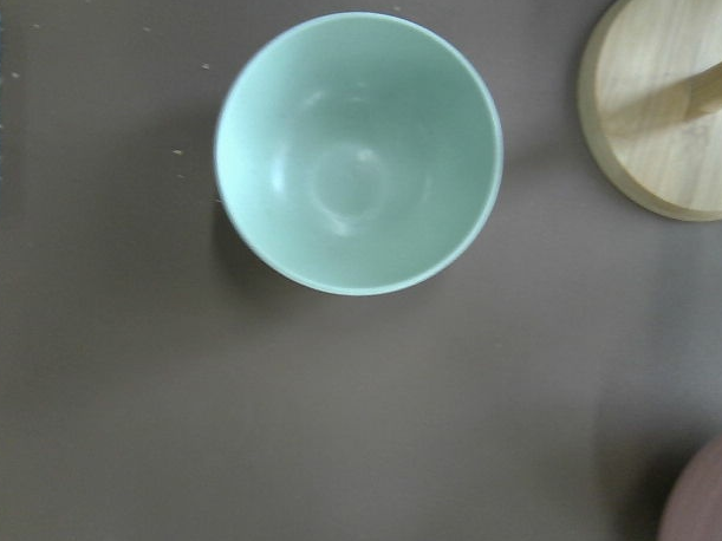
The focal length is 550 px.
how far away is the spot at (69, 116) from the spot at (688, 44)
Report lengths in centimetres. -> 35.7 centimetres
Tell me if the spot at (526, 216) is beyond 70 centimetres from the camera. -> No
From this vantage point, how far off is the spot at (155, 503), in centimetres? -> 29.9 centimetres
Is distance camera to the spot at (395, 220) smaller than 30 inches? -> Yes
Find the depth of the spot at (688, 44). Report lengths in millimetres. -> 318 millimetres
